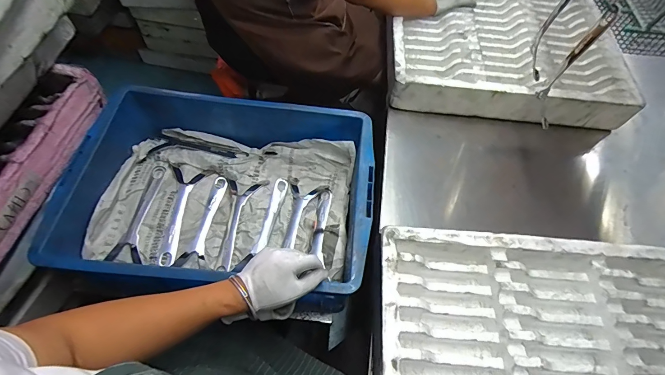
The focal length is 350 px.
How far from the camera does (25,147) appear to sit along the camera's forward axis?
51.5 centimetres

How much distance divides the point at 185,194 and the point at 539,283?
0.648 metres

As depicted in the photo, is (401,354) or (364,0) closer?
(401,354)

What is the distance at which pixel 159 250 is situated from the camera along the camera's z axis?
622mm

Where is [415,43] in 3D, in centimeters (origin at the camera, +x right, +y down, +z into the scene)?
(20.0, -34.7, 84.1)

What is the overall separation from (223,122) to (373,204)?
35.8 cm

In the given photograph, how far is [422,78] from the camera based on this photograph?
0.739 m

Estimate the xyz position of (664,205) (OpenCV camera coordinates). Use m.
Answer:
(0.689, 0.038, 0.724)

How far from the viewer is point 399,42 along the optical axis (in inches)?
31.02

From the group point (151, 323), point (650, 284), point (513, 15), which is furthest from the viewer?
point (513, 15)

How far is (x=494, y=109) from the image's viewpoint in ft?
2.536

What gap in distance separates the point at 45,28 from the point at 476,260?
74.4cm

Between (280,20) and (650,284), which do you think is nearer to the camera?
(650,284)

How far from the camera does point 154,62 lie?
1568 millimetres

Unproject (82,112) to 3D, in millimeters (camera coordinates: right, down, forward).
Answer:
(-429, -128, 598)

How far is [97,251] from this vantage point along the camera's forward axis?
60.2 cm

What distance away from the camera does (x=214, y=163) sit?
710mm

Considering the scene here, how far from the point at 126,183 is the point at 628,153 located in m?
1.074

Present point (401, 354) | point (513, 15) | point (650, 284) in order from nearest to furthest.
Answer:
point (401, 354) < point (650, 284) < point (513, 15)

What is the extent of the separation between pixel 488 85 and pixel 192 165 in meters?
0.640

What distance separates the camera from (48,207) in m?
0.551

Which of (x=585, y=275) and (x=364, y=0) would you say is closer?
(x=585, y=275)

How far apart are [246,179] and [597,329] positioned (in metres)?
0.657
